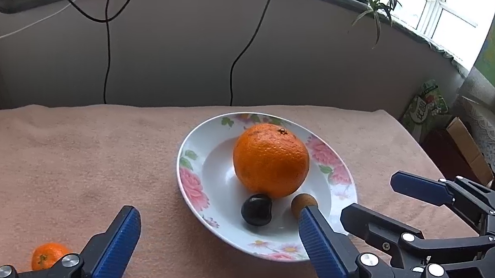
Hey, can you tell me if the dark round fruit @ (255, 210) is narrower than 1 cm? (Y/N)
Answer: N
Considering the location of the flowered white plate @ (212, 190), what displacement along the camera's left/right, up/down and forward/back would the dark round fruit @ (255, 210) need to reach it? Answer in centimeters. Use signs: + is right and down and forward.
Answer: (-3.7, -1.4, 2.0)
